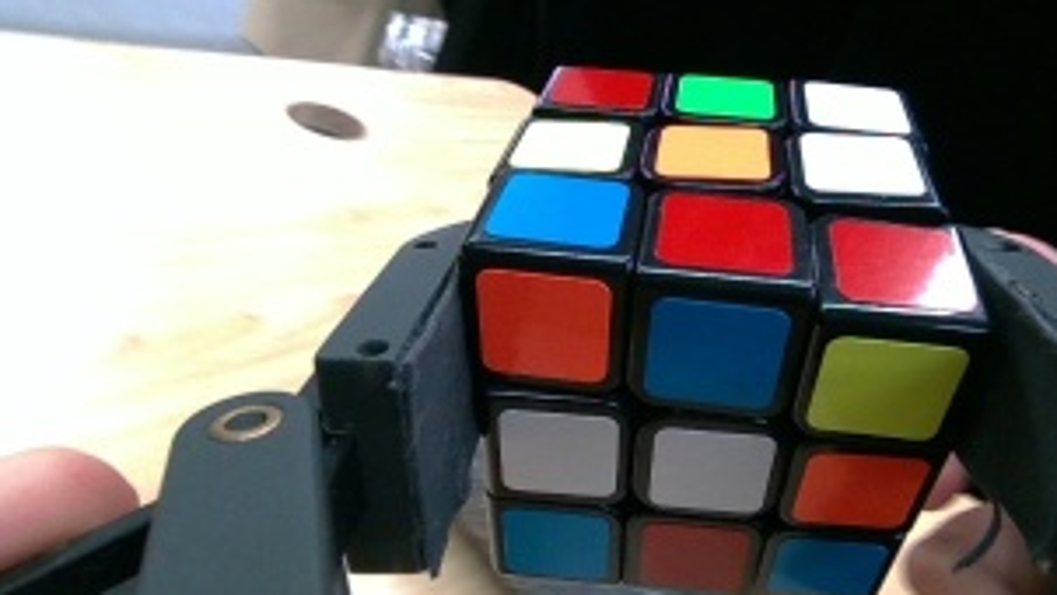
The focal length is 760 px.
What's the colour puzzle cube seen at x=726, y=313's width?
2.3 in.
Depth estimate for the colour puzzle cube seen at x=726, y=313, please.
3.3 in.
